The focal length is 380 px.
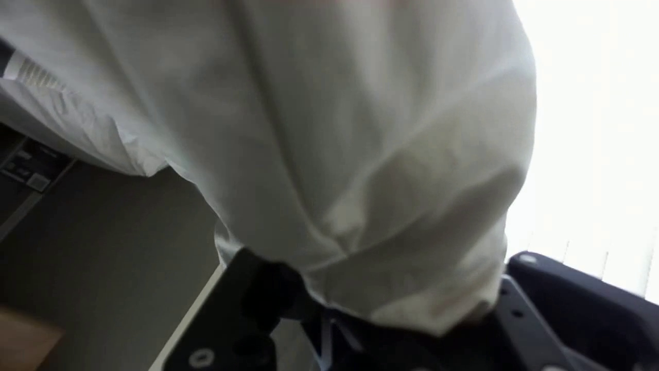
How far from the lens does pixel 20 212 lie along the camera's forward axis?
96.8cm

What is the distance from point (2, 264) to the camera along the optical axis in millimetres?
934

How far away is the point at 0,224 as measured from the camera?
0.946m

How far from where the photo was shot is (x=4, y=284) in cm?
91.4

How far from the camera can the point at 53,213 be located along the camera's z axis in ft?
3.238

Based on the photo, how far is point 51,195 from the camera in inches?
40.10
